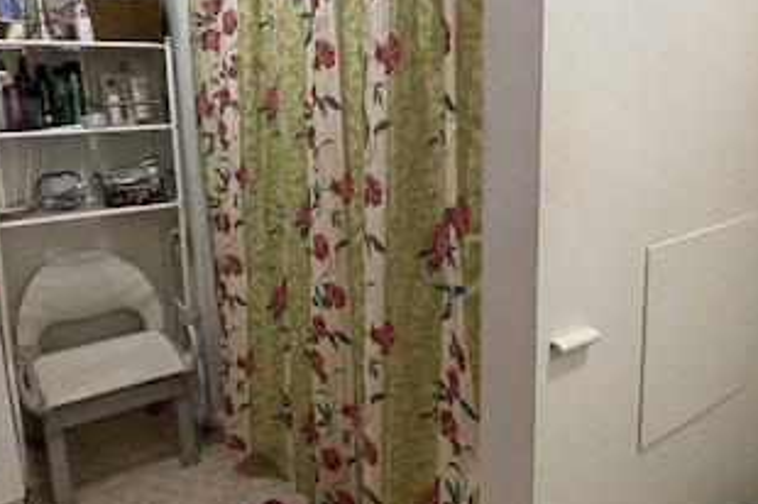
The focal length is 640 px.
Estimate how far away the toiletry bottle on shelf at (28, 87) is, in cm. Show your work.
Endpoints: (24, 55), (33, 129)
Actual span: about 24.9 cm
Span in pixels = sqrt((33 - 24)^2 + (129 - 55)^2) = 75 px
Distance from the camera = focal length * actual span / span in pixels = 640 * 24.9 / 75 = 212.5 cm
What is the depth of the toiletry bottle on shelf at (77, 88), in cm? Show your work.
Endpoints: (71, 60), (80, 124)
Actual span: about 22.1 cm
Span in pixels = sqrt((80 - 71)^2 + (124 - 60)^2) = 65 px
Distance from the camera = focal length * actual span / span in pixels = 640 * 22.1 / 65 = 217.6 cm
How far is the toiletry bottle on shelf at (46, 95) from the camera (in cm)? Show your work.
Endpoints: (41, 64), (52, 126)
Actual span: about 21.5 cm
Span in pixels = sqrt((52 - 41)^2 + (126 - 64)^2) = 63 px
Distance from the camera = focal length * actual span / span in pixels = 640 * 21.5 / 63 = 218.4 cm
